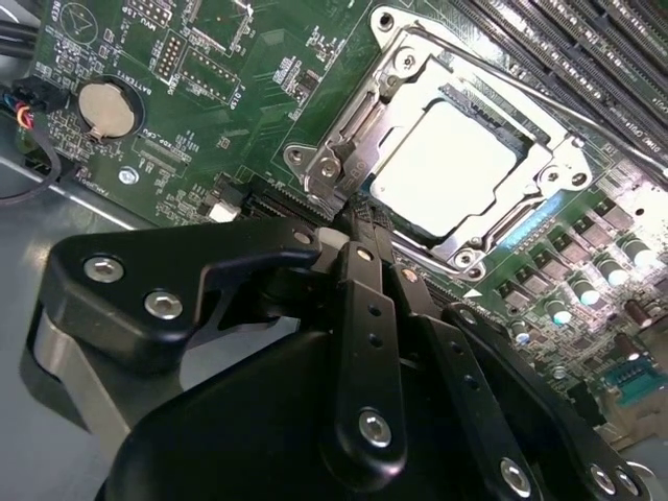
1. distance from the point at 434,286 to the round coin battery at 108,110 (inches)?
roughly 5.9in
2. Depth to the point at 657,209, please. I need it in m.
roughly 0.164m
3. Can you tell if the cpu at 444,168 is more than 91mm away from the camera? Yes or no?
yes
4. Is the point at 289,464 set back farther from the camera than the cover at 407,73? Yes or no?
no
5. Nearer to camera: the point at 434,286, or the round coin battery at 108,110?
the round coin battery at 108,110
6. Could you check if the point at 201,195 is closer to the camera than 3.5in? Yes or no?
no
